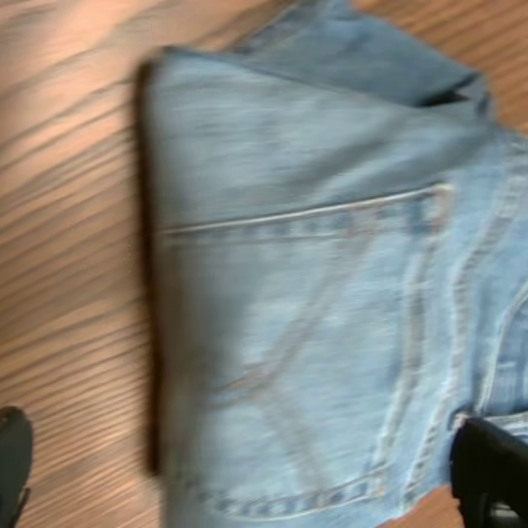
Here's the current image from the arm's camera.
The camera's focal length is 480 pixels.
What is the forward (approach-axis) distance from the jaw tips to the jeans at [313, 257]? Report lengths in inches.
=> around 4.0 inches
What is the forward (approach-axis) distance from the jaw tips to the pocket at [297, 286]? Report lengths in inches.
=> around 3.8 inches
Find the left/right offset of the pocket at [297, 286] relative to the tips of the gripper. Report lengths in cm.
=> right: 2.1 centimeters
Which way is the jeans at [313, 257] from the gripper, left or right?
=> right
